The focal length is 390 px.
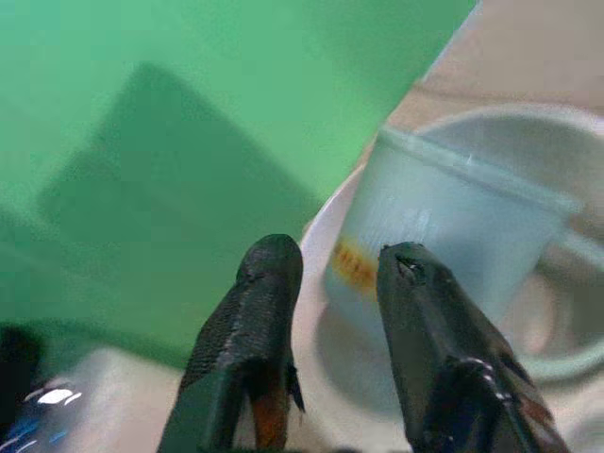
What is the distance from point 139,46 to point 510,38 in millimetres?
281

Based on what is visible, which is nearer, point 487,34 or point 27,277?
point 27,277

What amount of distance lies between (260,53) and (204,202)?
0.111m

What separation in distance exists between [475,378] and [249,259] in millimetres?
51

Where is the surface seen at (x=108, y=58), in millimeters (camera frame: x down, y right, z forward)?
(-97, -113, 218)

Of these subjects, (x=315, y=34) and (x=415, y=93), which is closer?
(x=315, y=34)

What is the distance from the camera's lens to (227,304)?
0.071 m

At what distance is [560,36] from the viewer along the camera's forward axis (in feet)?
0.898

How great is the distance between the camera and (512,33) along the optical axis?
307 millimetres

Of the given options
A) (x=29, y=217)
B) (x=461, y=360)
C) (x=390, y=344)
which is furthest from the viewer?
(x=29, y=217)

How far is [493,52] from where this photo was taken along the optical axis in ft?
1.019

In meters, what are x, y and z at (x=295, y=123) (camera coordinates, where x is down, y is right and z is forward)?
(-0.079, -0.007, 0.291)

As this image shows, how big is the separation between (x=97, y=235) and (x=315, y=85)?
18.7 cm

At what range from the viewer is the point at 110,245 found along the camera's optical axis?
256 mm

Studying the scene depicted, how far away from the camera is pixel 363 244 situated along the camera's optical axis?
0.473 ft

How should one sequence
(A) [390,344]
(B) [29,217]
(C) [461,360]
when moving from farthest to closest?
(B) [29,217] > (A) [390,344] > (C) [461,360]

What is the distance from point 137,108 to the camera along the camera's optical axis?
23.4 centimetres

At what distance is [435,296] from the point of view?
7.2 centimetres

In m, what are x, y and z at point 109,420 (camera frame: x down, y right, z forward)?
(0.123, -0.124, 0.241)

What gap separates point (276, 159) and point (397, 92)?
12.2 cm

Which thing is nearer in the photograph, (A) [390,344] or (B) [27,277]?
(A) [390,344]

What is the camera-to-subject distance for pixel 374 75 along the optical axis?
1.014 ft

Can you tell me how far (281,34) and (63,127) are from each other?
5.94 inches
